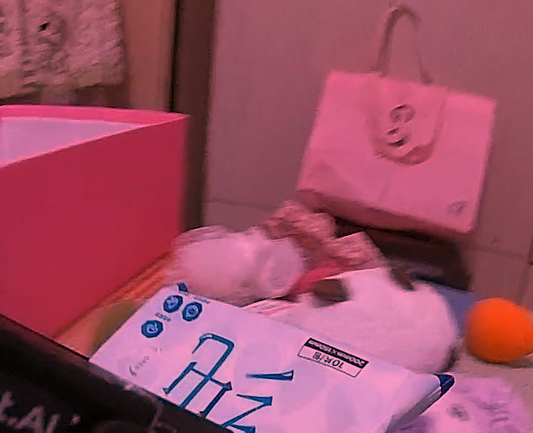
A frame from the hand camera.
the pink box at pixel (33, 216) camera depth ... 10.7in.
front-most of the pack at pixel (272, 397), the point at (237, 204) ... The pack at pixel (272, 397).
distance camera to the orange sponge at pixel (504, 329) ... 12.7in.
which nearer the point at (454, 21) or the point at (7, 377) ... The point at (7, 377).
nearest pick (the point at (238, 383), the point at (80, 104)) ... The point at (238, 383).
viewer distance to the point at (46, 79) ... 44.0in.
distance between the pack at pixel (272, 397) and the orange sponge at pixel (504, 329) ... 9.0in.
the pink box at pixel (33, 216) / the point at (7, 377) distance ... 8.9in.
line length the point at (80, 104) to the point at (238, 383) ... 48.9in.
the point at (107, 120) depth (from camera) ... 18.5in.
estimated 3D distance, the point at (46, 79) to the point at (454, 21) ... 32.6in.
